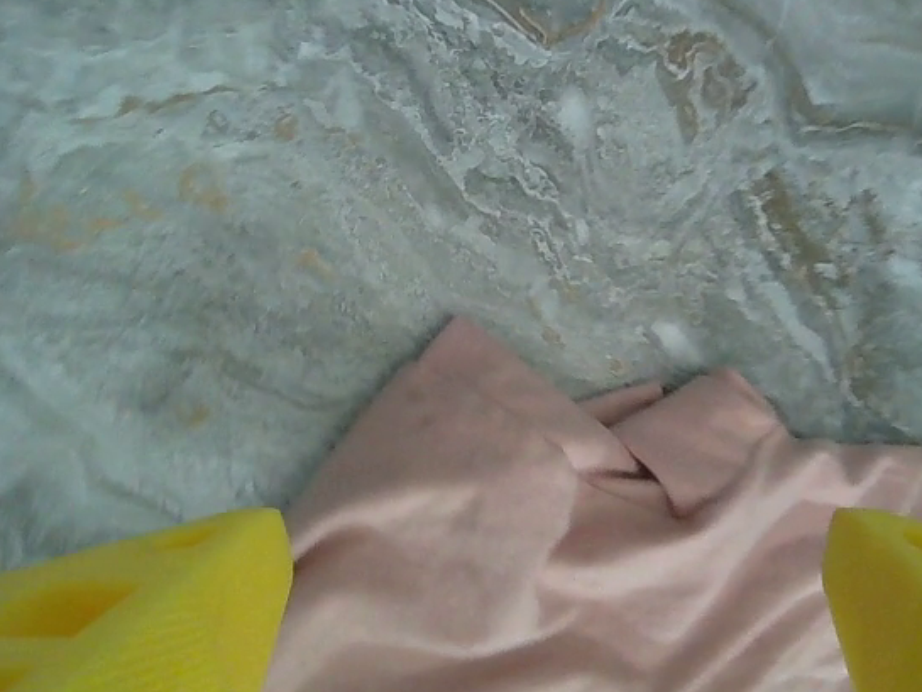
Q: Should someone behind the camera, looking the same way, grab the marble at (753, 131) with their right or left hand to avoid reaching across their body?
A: right
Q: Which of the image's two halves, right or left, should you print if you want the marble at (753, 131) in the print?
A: right
